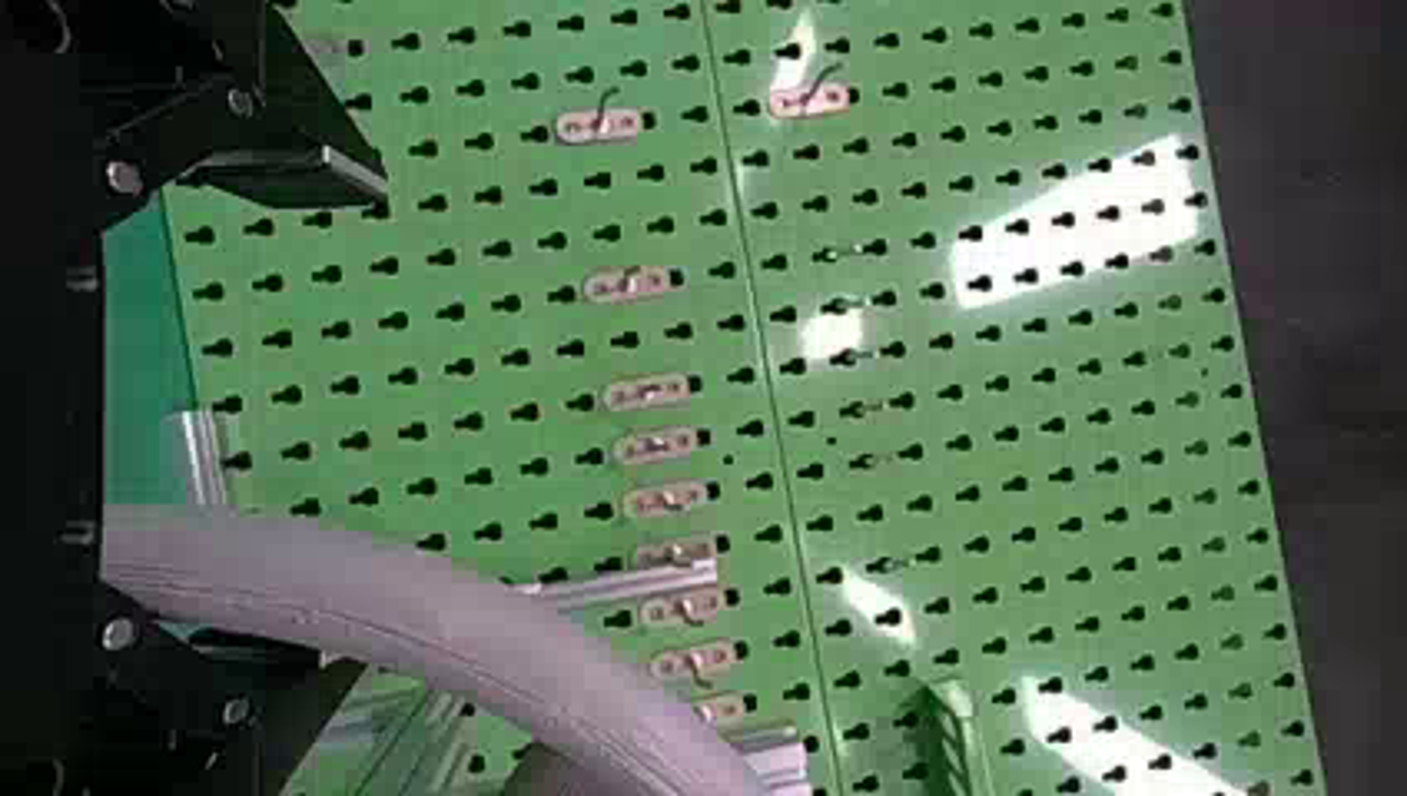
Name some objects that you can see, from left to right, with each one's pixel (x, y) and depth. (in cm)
- green perforated metal panel: [924, 313], 69.6 cm
- green metal bracket: [947, 731], 64.0 cm

